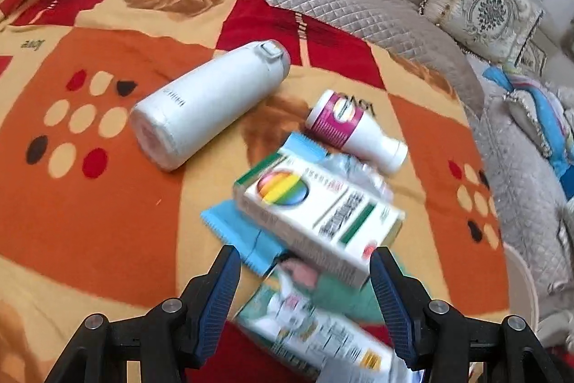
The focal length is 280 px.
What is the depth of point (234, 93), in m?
0.227
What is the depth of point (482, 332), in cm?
6.7
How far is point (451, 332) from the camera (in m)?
0.064
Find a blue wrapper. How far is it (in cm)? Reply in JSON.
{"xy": [240, 228], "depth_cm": 20.1}
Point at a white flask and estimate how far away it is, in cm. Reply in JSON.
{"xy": [208, 107], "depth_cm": 20.7}
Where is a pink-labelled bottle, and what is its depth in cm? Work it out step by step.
Pixel: (353, 129)
Edge pixels: (312, 108), (406, 157)
Size in the image = √((406 − 312)² + (157 − 108)²) = 106 px
Actual size ≈ 10.9 cm
Distance from the camera = focal length × actual size ÷ size in the image = 280 × 10.9 ÷ 106 = 28.8 cm
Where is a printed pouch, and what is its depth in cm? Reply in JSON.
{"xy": [308, 325], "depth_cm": 16.7}
